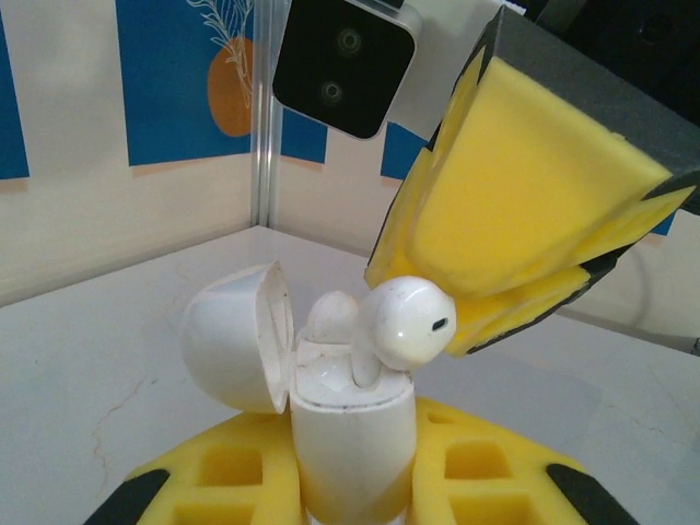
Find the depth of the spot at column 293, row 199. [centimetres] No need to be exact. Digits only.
82
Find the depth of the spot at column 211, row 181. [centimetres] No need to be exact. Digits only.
73
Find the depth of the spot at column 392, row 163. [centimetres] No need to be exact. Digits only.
71
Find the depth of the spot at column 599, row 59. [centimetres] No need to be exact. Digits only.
11
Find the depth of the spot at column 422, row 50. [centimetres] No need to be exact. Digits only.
14
